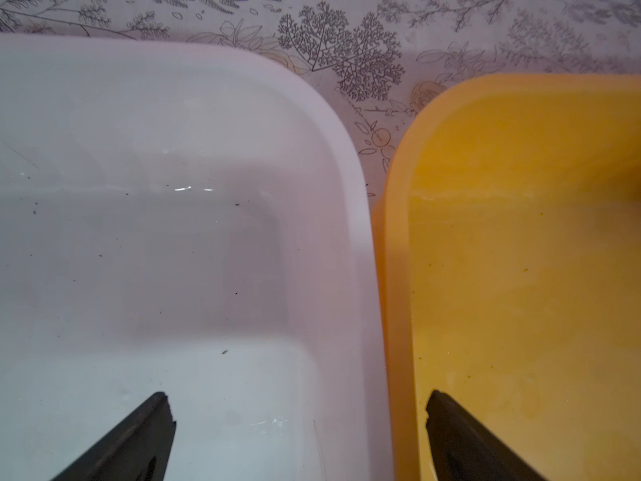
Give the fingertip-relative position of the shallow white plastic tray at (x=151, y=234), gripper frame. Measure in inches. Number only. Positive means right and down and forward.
(-3.2, -1.1, 2.8)
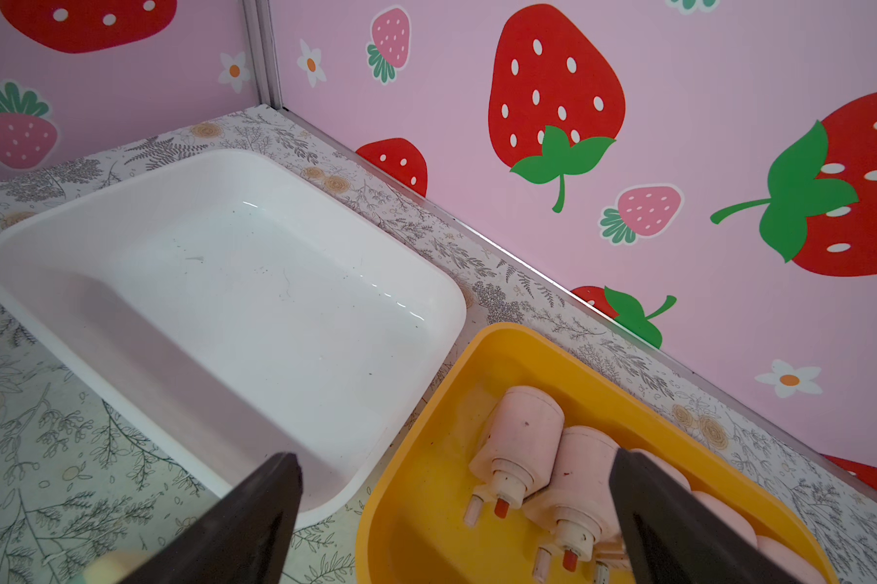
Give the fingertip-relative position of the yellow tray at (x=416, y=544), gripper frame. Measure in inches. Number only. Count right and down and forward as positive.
(-1.3, 8.1, 3.5)
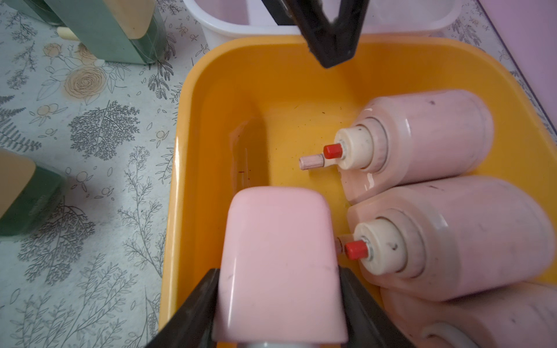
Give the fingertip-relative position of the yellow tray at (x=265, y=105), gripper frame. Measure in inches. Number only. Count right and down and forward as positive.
(-0.4, -2.2, 5.2)
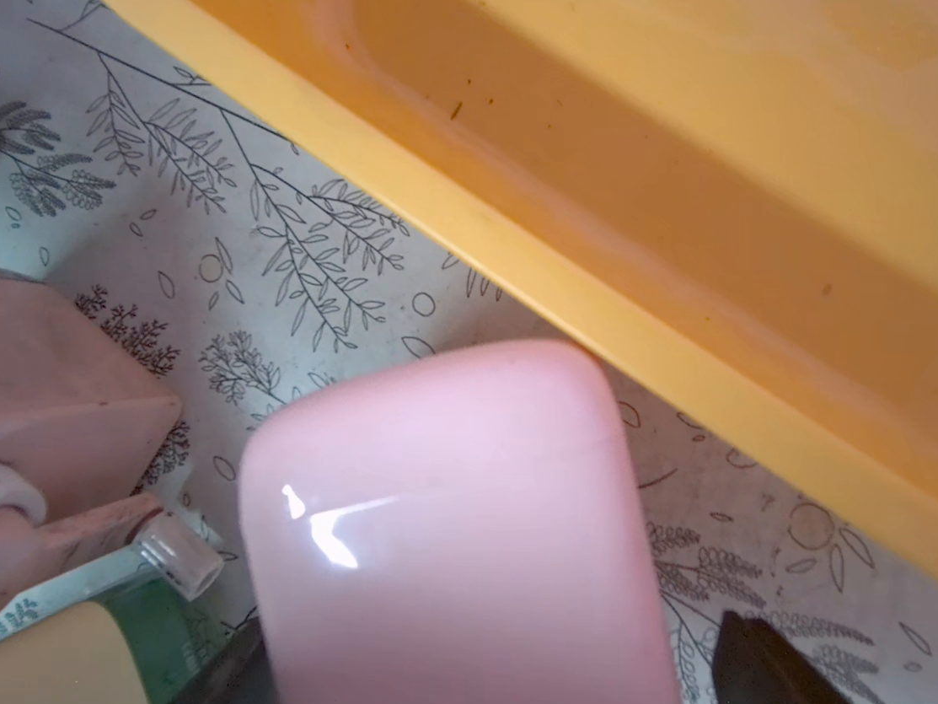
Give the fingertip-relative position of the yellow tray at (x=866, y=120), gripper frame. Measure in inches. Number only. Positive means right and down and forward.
(3.5, -2.7, 3.3)
